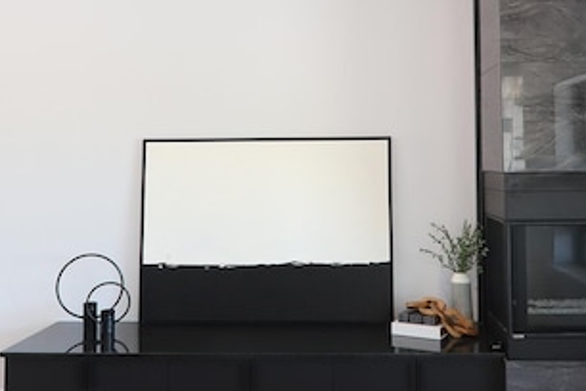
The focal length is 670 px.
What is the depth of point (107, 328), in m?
3.510
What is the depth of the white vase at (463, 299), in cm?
374.4
